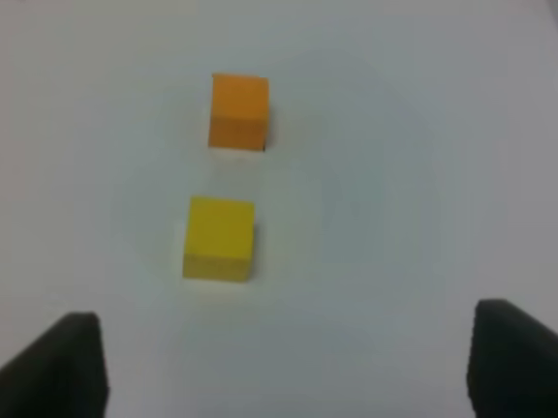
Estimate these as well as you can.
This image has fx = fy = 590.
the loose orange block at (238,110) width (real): 40 millimeters
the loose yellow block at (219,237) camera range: 359 millimeters
